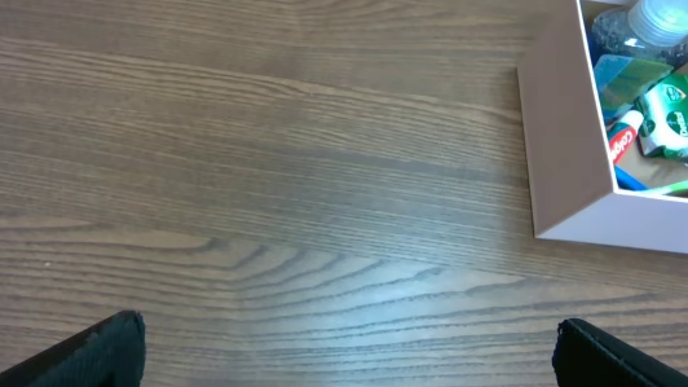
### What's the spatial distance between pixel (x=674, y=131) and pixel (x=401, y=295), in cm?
roughly 29.3 centimetres

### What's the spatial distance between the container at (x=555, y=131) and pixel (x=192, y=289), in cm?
roughly 30.9 centimetres

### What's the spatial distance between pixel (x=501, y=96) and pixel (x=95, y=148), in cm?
roughly 37.1 centimetres

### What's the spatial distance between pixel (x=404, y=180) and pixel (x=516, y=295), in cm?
roughly 13.0 centimetres

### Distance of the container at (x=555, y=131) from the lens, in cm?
roughly 33.4 centimetres

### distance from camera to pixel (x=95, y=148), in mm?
roughly 352 millimetres

